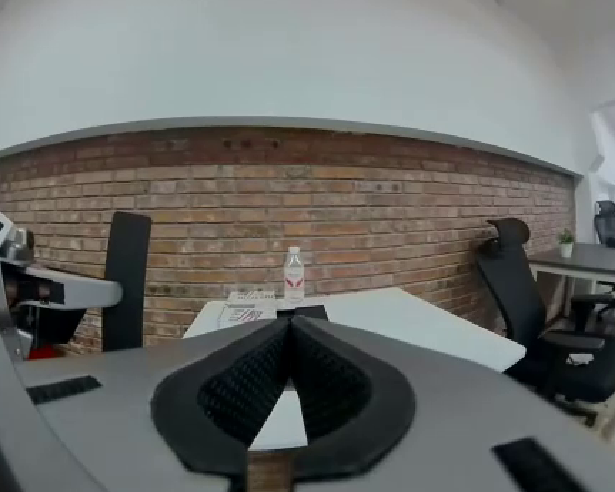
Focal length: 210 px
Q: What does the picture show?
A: A gripper camera's view of a white table with a clear bottle on it, in front of a brick wall with office chairs to the right.
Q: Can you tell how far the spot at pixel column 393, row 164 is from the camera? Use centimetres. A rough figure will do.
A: 91 centimetres
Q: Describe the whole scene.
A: A gripper with dark, textured fingers faces a white table holding a clear bottle and some printed items. Behind the table is a brick wall with a white wall above it. Black office chairs and a desk with a small potted plant are on the right, and part of a mechanical device is on the left.
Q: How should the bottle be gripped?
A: Gently, around its sides.
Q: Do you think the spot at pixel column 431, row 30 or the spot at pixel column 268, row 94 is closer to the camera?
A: the spot at pixel column 268, row 94
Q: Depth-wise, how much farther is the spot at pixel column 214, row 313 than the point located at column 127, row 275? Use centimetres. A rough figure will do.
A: 51 centimetres
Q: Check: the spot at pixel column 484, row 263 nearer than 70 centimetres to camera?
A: nope
